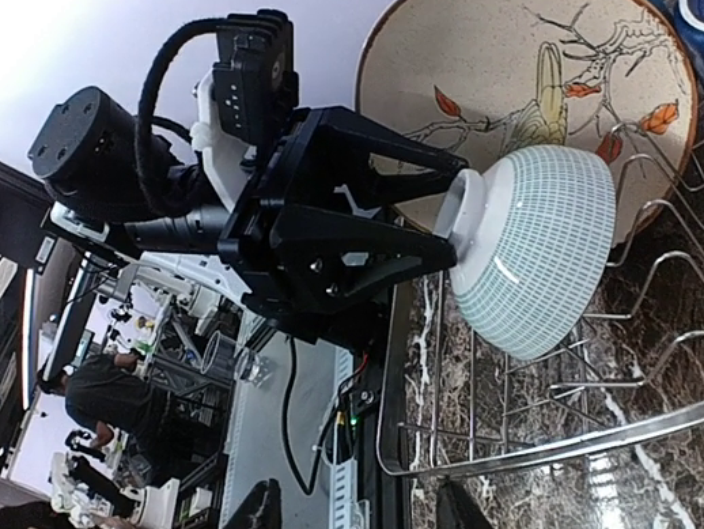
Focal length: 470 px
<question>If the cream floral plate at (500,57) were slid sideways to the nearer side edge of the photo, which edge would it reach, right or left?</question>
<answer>right</answer>
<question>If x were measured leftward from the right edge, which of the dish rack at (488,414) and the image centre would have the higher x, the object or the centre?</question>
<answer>the centre</answer>
